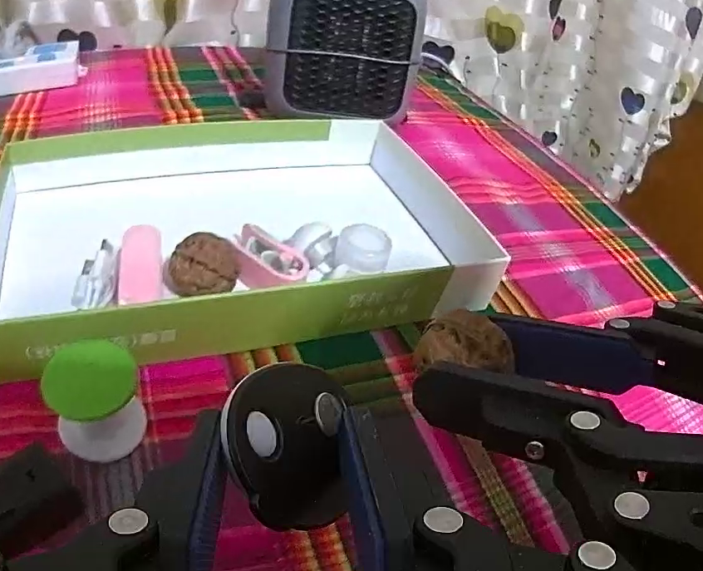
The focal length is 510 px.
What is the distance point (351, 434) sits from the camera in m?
0.106

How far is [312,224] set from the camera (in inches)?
9.66

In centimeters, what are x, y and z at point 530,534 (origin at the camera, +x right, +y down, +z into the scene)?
(7.2, 9.4, 17.2)

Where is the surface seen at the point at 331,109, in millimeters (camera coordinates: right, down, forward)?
(-13, -133, 372)

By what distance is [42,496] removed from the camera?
12.3 cm

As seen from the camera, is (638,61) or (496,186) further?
(638,61)

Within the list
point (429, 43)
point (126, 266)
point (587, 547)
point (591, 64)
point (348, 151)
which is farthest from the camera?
point (591, 64)

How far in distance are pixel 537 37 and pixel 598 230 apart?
0.499 metres

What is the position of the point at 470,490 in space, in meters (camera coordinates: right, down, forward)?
(0.048, 0.078, 0.183)

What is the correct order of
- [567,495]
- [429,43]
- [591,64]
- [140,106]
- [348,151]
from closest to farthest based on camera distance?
[567,495], [348,151], [140,106], [429,43], [591,64]

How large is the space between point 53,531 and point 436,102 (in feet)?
1.658

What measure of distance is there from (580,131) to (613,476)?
3.142 ft

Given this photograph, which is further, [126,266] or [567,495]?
[126,266]

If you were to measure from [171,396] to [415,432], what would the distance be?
9.7 cm

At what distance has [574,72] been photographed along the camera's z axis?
0.825 m

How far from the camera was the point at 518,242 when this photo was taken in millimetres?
324

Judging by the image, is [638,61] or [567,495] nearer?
[567,495]

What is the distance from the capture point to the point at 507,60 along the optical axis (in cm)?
70.3

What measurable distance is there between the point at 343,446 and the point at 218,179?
9.06 inches

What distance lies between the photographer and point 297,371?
0.120 metres

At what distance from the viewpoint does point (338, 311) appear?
0.213 m

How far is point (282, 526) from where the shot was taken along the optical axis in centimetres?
10.4
